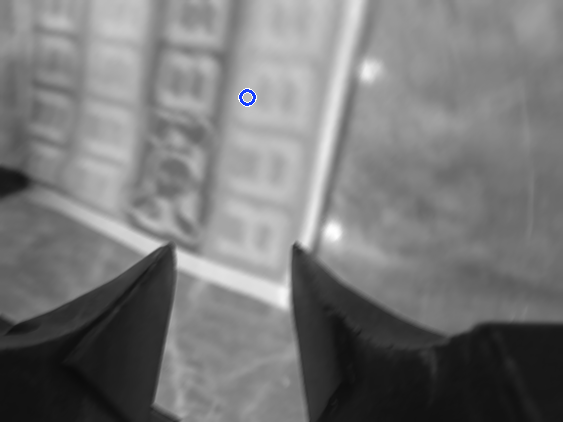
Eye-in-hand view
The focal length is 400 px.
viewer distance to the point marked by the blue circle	22.9 centimeters.
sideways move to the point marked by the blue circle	Right by 0.6 centimeters.
